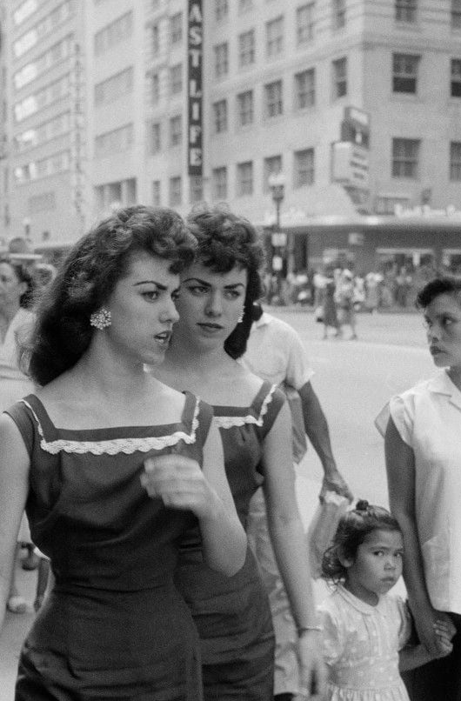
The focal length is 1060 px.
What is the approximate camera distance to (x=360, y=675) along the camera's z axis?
318 cm

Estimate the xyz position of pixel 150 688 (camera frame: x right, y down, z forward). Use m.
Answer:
(-0.15, 0.65, 2.03)

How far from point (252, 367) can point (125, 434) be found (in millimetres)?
2442

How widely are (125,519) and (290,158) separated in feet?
135

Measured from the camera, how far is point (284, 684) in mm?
3904

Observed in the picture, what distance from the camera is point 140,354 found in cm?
215

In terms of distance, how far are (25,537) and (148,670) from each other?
11.5ft

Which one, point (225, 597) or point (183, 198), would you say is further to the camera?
point (183, 198)

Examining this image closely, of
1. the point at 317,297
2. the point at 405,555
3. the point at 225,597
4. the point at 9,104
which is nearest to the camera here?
the point at 225,597

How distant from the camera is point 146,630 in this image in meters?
2.02

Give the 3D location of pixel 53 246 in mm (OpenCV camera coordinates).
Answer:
(-9194, -5399, 55332)

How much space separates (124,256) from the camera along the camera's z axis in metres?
2.14

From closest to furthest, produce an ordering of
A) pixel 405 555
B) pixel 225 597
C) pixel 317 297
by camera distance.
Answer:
pixel 225 597 < pixel 405 555 < pixel 317 297

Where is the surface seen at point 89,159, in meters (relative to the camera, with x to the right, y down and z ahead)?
(-6.74, -9.10, 50.82)

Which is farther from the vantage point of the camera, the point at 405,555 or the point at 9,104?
the point at 9,104

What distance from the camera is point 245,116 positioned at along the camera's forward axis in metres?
45.4

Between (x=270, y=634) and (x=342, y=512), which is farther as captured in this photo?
(x=342, y=512)

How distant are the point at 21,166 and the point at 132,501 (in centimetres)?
5723

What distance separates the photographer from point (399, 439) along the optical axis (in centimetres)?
313

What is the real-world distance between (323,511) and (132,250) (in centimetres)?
190

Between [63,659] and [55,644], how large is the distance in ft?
0.11

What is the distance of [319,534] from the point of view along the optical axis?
148 inches

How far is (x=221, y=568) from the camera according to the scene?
216 centimetres
